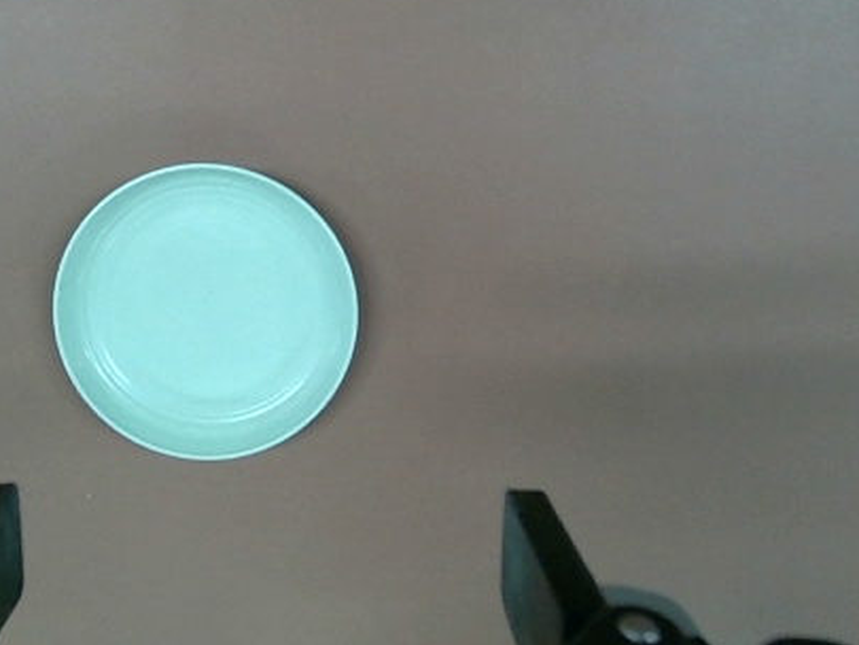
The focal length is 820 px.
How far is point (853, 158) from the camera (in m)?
0.544
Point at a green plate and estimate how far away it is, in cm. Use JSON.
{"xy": [206, 312], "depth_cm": 55.6}
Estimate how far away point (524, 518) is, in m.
0.134
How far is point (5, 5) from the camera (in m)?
0.538
